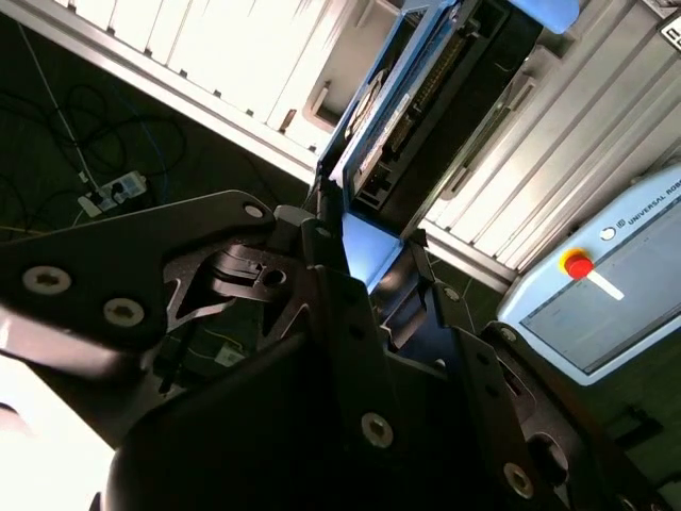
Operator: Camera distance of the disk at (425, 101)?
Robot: 12.7 centimeters
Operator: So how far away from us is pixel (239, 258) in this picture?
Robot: 10.2 centimeters
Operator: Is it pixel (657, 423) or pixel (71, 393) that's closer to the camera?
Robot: Pixel (71, 393)
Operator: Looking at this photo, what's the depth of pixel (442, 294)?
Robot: 11.9 centimeters
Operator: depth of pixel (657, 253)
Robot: 51.7 centimeters
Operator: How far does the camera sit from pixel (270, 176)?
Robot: 135.8 centimeters
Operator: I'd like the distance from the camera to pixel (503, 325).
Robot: 12.4 centimeters
